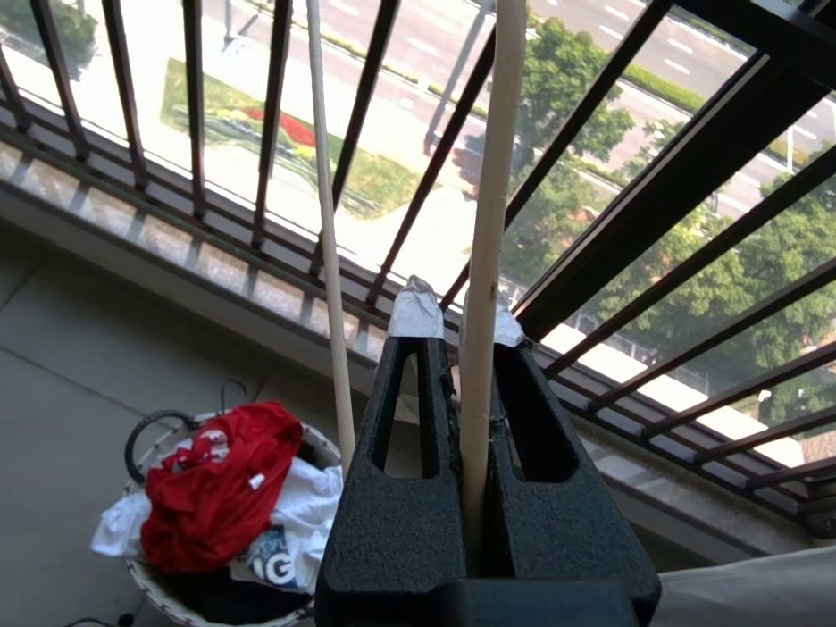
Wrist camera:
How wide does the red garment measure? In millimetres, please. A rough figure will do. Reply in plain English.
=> Close to 162 millimeters.
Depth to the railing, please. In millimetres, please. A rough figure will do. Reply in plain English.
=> Looks like 1179 millimeters.
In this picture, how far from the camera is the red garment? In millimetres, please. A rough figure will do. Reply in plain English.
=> The red garment sits about 827 millimeters away.
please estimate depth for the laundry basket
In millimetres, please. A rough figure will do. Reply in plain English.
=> The depth is 1006 millimeters.
